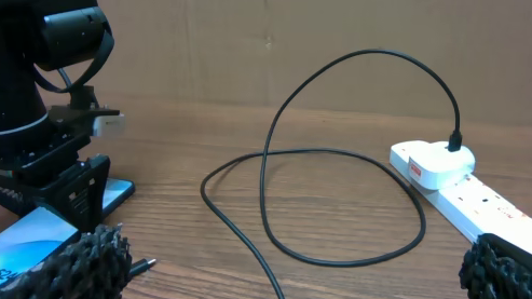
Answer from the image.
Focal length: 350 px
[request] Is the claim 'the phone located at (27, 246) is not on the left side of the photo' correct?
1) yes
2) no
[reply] 2
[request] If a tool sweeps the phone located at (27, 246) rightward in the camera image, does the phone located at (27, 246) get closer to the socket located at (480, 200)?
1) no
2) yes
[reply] 2
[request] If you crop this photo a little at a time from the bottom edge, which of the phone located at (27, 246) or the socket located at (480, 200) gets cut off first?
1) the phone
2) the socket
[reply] 1
